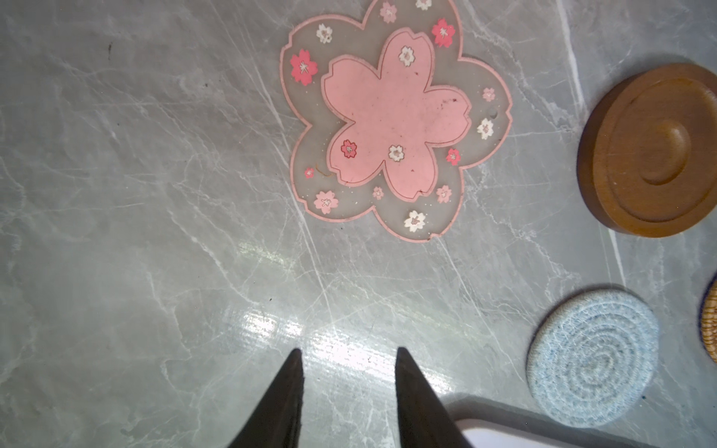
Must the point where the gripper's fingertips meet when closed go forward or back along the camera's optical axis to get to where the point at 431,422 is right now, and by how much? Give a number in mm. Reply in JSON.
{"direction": "back", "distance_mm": 33}

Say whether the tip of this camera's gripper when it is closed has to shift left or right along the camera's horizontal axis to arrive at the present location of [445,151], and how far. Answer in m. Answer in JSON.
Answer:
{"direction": "right", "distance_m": 0.066}

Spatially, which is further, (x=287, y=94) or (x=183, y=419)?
(x=183, y=419)

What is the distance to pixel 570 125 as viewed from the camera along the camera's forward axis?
0.576 feet

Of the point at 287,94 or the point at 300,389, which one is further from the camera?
the point at 287,94

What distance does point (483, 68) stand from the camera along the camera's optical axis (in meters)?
0.166

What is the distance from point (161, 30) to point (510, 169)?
241 millimetres

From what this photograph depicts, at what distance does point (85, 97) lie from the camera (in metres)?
0.155

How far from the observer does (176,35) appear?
154 mm

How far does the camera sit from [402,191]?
6.81 inches

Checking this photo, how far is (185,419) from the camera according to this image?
0.188m

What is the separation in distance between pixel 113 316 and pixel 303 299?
0.429 ft

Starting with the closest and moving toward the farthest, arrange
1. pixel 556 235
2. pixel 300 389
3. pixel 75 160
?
pixel 300 389 → pixel 75 160 → pixel 556 235

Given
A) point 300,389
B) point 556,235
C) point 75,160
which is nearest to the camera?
point 300,389

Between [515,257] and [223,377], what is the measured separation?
0.231m

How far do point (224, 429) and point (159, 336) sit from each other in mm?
82

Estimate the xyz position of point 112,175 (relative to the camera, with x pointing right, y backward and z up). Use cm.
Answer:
(-15.3, -16.2, 2.7)

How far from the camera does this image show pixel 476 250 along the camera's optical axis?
18.3 centimetres

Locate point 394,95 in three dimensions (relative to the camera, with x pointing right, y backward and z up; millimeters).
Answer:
(29, -164, 76)

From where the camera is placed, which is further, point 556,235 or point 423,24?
point 556,235

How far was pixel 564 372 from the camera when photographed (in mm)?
196

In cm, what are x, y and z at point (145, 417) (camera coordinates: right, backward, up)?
(-15.0, -18.6, -13.7)

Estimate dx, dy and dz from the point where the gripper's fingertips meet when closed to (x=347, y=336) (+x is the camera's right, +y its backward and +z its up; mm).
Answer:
(-1, -92, -30)

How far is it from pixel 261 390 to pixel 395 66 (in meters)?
0.234

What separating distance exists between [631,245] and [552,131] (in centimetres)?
10.7

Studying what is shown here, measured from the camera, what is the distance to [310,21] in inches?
6.14

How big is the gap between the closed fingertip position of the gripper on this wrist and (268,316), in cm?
10.5
